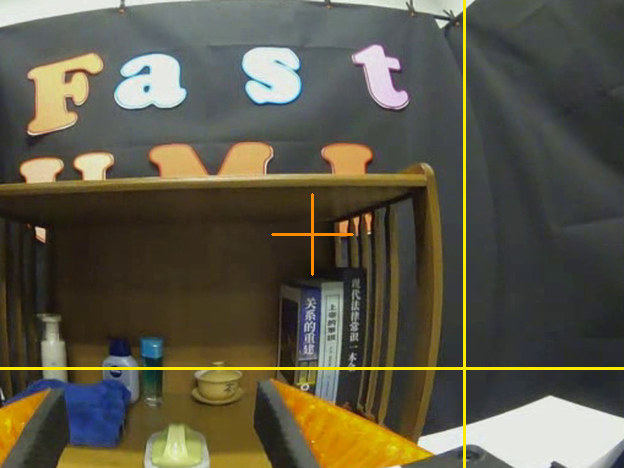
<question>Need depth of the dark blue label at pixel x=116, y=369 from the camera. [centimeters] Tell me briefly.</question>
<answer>Maybe 59.4 centimeters.</answer>
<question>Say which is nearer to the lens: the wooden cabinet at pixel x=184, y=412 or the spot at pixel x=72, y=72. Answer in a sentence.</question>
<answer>It looks like the wooden cabinet at pixel x=184, y=412 is nearer.</answer>
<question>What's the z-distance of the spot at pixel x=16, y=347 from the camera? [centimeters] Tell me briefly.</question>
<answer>Roughly 46.5 centimeters.</answer>
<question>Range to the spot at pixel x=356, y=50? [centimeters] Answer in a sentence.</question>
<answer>It's 128.2 centimeters away.</answer>
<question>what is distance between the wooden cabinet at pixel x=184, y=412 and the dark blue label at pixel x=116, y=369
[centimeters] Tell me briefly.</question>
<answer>Estimated: 15.0 centimeters.</answer>
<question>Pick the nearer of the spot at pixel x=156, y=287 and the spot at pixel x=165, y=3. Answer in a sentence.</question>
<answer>The spot at pixel x=156, y=287 is closer.</answer>
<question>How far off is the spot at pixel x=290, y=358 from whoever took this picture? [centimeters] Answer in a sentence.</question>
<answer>It's about 62.2 centimeters away.</answer>
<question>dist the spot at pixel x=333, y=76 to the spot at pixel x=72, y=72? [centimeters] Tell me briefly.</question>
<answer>Roughly 90.5 centimeters in a straight line.</answer>
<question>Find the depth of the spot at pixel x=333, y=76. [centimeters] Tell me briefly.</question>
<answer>Around 124.7 centimeters.</answer>
